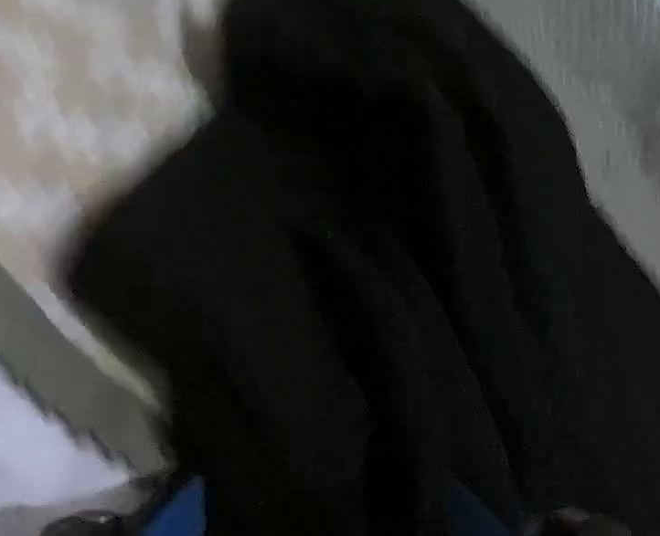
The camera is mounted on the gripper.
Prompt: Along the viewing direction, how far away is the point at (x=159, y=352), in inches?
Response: 6.5 in.

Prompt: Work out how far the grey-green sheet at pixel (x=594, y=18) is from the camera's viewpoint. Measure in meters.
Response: 0.528 m.

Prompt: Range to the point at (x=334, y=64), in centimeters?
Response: 21.6 cm.

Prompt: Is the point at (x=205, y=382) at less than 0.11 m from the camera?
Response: No.

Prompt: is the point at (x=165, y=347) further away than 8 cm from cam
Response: Yes.

